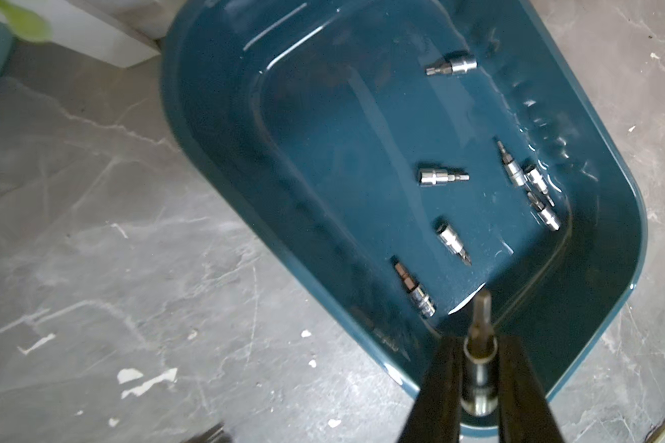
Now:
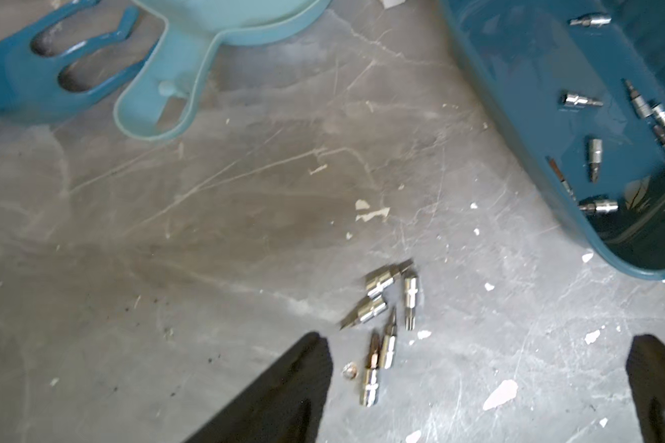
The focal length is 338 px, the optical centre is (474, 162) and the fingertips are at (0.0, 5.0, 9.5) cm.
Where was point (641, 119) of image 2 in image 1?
[515, 187]
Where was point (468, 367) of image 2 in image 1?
out of view
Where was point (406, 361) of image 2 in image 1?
out of view
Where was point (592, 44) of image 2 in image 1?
[456, 96]
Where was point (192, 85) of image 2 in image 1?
out of view
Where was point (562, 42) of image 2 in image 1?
[417, 97]
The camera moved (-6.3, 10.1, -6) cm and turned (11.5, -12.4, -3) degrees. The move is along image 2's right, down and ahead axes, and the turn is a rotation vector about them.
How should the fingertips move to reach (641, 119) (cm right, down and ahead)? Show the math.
Same point in image 1: (515, 187)
Lens distortion: small
With the camera's turn undone = (515, 187) rotated by (-11.5, 12.4, 3) degrees = (592, 265)
Parallax in y = 265 - 119 = 146 px
Pixels from centre = 265 - 162 = 103 px
Depth = (focal length × move down - pixels from centre × move ahead) / parallax = (338 × 10.1 - 103 × (-6)) / 146 = (3413.8 - (-618)) / 146 = 4031.8 / 146 = 27.6 cm
Right of the camera ≈ 13.6 cm
Down from the camera ≈ -3.3 cm
From the fingertips = (right, down, depth) - fingertips = (13.6, -3.3, 27.6) - (0.0, 5.0, 9.5) = (13.6, -8.3, 18.1) cm
Would closing now pinch that exact spot? no
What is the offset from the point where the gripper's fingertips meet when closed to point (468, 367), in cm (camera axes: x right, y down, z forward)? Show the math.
Same point in image 1: out of view, so can't triangulate
Estimated depth ≈ 23.6 cm
Right of the camera ≈ -0.4 cm
Down from the camera ≈ 13.4 cm
From the fingertips = (right, down, depth) - fingertips = (-0.4, 13.4, 23.6) - (0.0, 5.0, 9.5) = (-0.4, 8.4, 14.1) cm
Would closing now pinch that exact spot? no
